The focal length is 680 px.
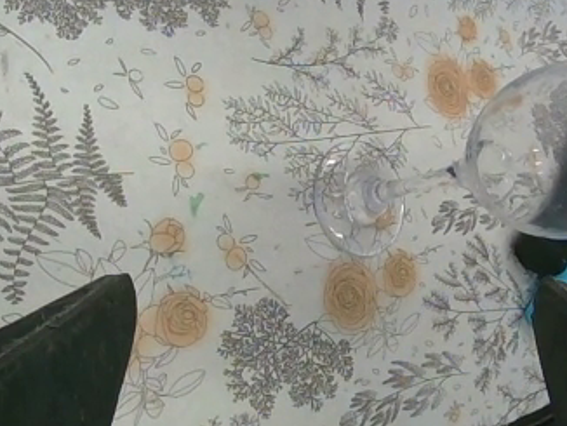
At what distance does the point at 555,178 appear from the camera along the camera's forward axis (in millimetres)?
262

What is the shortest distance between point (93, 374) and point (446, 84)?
387mm

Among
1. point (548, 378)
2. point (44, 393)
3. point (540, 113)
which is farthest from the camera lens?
point (540, 113)

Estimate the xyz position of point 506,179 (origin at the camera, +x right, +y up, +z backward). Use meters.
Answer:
(0.093, 0.014, -0.278)

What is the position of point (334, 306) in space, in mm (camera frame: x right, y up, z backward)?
(29, -53, -384)

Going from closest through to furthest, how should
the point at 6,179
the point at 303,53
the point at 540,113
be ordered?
1. the point at 540,113
2. the point at 6,179
3. the point at 303,53

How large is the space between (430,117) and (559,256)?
13.9 cm

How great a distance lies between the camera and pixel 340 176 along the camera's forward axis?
39.7 cm

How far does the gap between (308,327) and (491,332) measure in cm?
15.4

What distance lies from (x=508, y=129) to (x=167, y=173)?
162 mm

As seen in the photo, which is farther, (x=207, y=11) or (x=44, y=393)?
(x=207, y=11)

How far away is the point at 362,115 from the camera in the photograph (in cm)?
41.8

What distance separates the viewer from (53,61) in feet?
1.033

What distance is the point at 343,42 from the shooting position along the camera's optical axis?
0.418 metres

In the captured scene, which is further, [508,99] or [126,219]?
[126,219]

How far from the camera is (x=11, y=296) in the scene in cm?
29.1

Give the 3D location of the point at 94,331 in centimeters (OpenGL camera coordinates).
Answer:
(-3.5, -2.2, -13.0)

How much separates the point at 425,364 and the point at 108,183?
0.725ft

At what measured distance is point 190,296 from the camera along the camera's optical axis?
13.21 inches

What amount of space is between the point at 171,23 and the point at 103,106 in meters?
0.060

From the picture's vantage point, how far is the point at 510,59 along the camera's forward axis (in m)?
0.515

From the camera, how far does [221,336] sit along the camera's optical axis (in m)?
0.342

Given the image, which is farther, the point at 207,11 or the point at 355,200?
the point at 355,200
